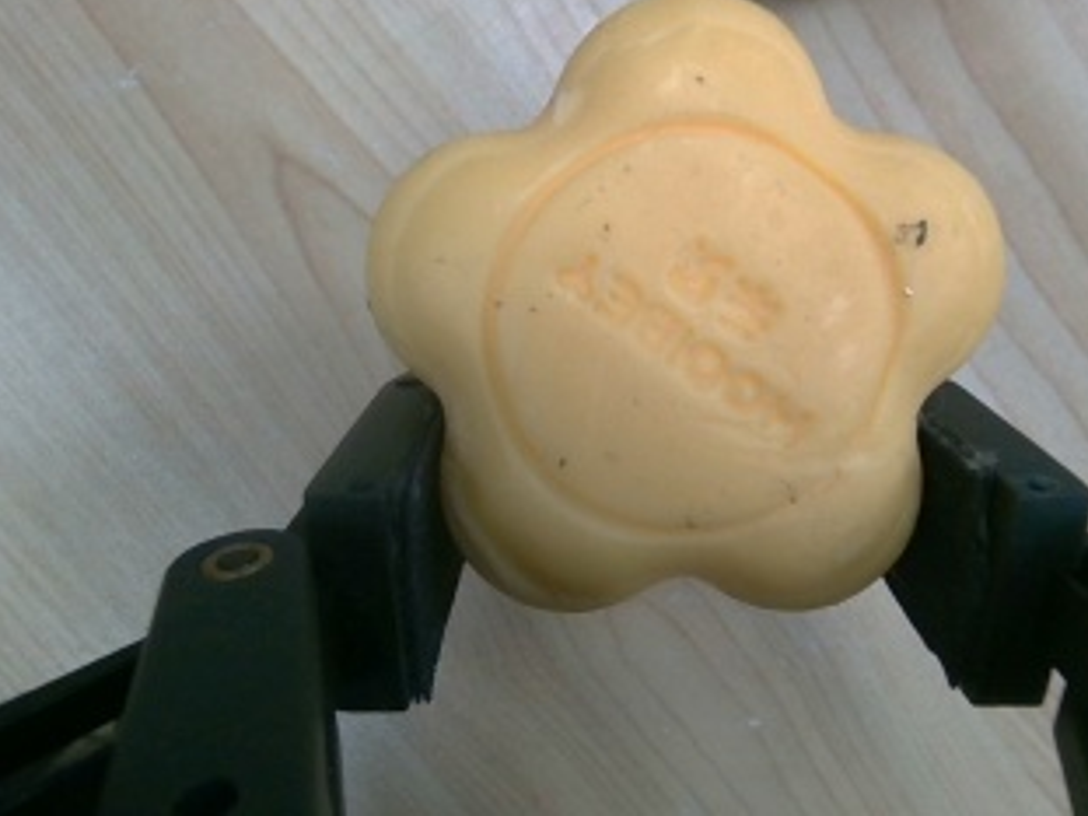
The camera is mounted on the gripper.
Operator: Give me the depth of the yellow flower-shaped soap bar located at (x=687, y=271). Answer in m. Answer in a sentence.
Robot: From where the picture was taken, the yellow flower-shaped soap bar located at (x=687, y=271) is about 0.068 m away.
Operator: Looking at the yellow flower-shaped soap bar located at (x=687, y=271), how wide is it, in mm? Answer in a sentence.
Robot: Edge to edge, the yellow flower-shaped soap bar located at (x=687, y=271) spans 61 mm.
